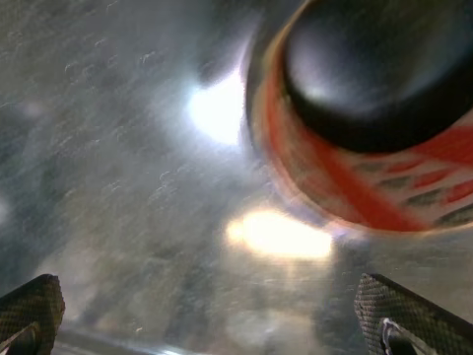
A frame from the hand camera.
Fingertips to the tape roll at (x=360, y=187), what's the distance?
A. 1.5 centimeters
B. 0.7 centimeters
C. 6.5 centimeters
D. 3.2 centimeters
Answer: C. 6.5 centimeters
